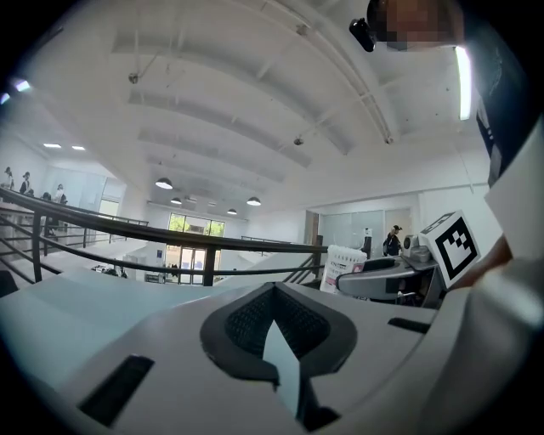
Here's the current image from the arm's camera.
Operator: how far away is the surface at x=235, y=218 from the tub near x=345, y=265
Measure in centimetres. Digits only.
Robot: 718.7
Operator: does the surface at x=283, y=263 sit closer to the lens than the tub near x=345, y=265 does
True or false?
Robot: False.
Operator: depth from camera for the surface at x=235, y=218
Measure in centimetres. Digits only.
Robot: 700.9
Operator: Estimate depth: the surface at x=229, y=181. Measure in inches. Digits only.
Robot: 206.5
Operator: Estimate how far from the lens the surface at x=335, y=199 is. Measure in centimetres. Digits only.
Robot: 341.3
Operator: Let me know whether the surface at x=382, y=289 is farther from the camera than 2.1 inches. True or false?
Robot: True.
